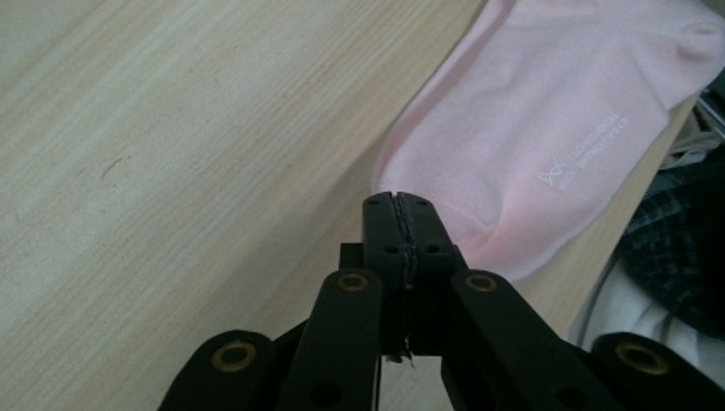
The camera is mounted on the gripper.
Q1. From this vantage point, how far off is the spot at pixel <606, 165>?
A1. I'd estimate 6.0 inches.

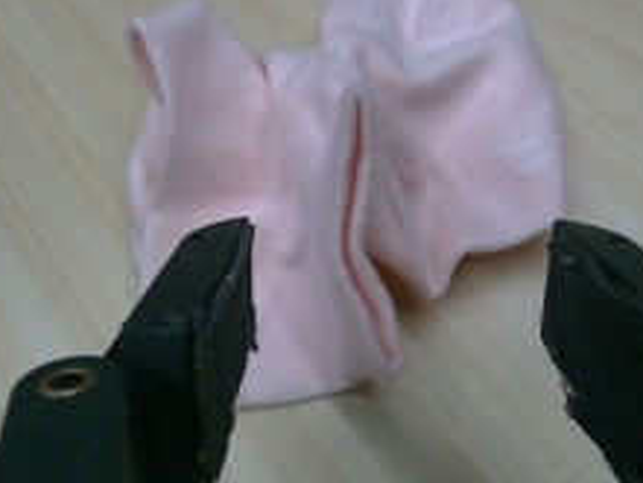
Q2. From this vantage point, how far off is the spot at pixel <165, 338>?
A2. I'd estimate 2.7 inches.

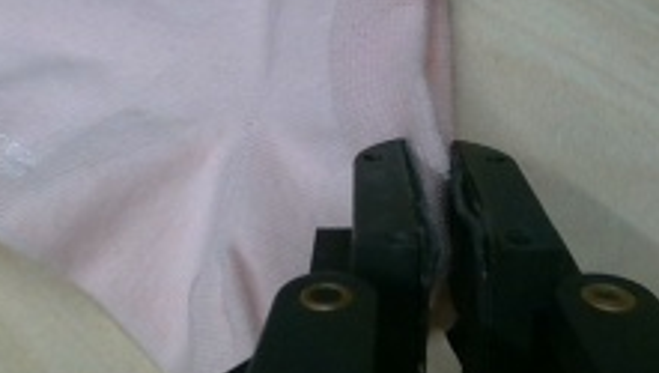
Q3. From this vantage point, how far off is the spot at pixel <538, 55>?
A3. I'd estimate 4.8 inches.

